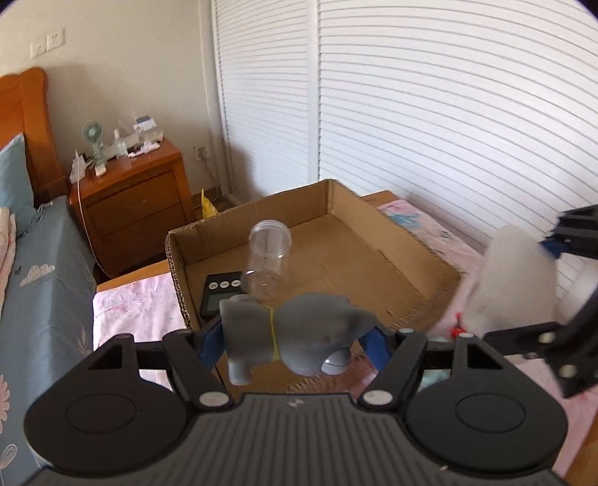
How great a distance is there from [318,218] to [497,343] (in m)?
0.341

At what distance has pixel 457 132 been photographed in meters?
0.429

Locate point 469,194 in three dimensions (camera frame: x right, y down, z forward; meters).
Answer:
(0.344, -0.112, 0.468)

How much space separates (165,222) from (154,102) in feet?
1.994

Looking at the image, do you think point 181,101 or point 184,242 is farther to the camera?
point 181,101

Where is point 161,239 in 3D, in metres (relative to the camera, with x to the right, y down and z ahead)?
(-0.571, -0.049, 1.087)

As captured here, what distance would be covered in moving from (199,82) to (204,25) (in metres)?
0.315

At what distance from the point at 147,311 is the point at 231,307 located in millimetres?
257

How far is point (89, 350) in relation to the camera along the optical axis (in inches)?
19.70

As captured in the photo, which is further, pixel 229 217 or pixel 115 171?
pixel 115 171

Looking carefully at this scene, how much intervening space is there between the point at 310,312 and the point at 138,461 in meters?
0.094

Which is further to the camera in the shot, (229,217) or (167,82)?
(167,82)

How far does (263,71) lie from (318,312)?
1.008 meters

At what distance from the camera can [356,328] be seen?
4.62 inches

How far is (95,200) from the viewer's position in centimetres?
80.2

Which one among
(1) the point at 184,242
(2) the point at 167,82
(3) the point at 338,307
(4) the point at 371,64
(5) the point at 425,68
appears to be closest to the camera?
(3) the point at 338,307

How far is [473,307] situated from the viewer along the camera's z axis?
13.9 cm

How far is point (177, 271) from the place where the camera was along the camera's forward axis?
0.912 feet

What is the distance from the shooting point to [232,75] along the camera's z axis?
104.2 cm

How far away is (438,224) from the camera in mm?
433

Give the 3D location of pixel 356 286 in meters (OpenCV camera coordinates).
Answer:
(0.070, 0.041, 0.318)

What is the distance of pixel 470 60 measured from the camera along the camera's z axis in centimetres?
32.9

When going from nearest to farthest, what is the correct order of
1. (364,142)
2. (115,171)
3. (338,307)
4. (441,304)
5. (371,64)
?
1. (338,307)
2. (441,304)
3. (371,64)
4. (364,142)
5. (115,171)
